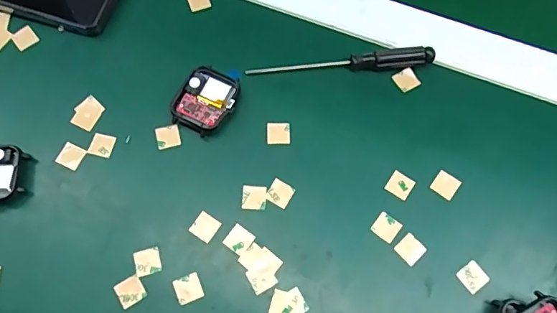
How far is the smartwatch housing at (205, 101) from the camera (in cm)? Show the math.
Edges: (230, 76), (201, 137)
Real span parallel to the image plane ~ 4.6 cm
Span in pixels = sqrt((230 - 201)**2 + (137 - 76)**2) = 68 px
Focal length ~ 450 px
Depth = focal length * real span / span in pixels = 450 * 4.6 / 68 = 30.4 cm
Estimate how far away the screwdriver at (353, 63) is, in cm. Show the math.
Edges: (245, 72), (435, 55)
Real span parallel to the image plane ~ 13.6 cm
Span in pixels = sqrt((435 - 245)**2 + (72 - 55)**2) = 191 px
Depth = focal length * real span / span in pixels = 450 * 13.6 / 191 = 32.0 cm
